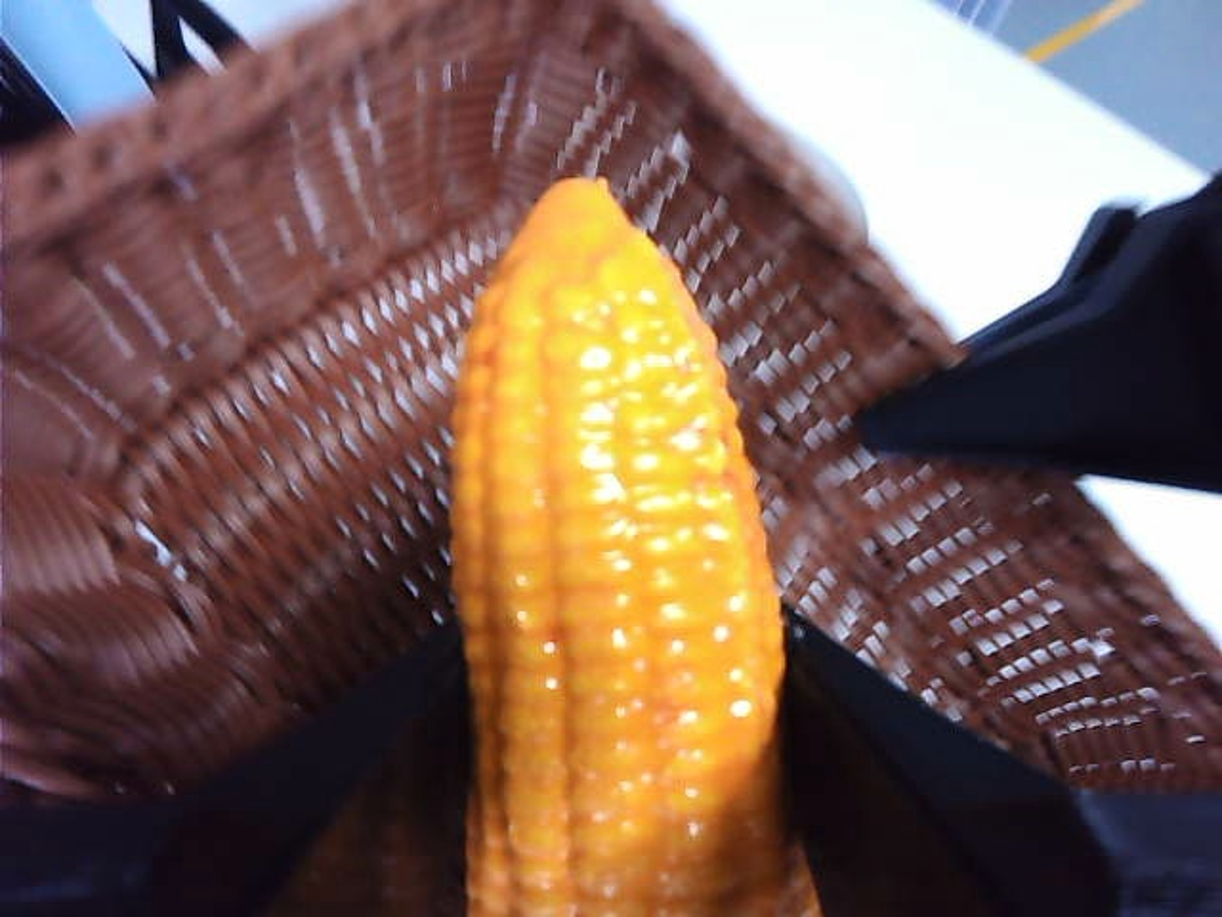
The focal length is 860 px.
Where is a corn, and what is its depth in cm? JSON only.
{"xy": [613, 574], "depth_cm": 10.2}
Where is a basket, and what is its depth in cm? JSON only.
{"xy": [247, 423], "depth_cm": 23.2}
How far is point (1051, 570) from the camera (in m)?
0.228
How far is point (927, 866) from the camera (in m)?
0.079
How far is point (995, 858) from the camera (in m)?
0.068
